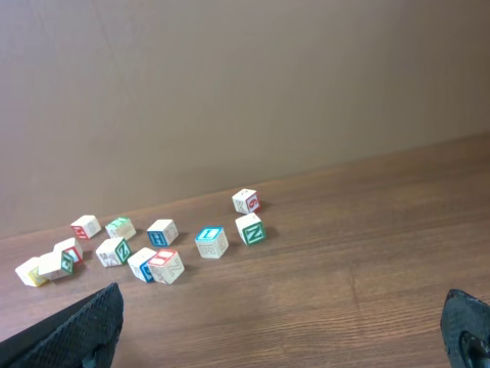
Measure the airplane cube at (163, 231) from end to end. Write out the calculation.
Actual span: about 4.4 cm
Edges: (152, 243), (173, 222)
Apparent span = sqrt((173 - 152)^2 + (243 - 222)^2) = 30 px
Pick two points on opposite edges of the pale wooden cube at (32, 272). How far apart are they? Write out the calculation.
Actual span: about 3.9 cm
Edges: (26, 262), (39, 285)
Apparent span = sqrt((39 - 26)^2 + (285 - 262)^2) = 26 px
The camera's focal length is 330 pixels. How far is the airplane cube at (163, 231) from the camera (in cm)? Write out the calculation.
Distance from the camera = focal length * actual span / apparent span = 330 * 4.4 / 30 = 48.4 cm
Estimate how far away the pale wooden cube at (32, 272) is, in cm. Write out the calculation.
Distance from the camera = focal length * actual span / apparent span = 330 * 3.9 / 26 = 49.5 cm
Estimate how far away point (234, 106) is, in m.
0.59
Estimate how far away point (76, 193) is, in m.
0.65
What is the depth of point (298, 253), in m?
0.42
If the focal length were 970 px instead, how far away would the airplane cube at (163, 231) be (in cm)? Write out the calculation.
Distance from the camera = focal length * actual span / apparent span = 970 * 4.4 / 30 = 142.3 cm
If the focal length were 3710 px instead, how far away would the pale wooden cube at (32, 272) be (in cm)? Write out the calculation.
Distance from the camera = focal length * actual span / apparent span = 3710 * 3.9 / 26 = 556.5 cm
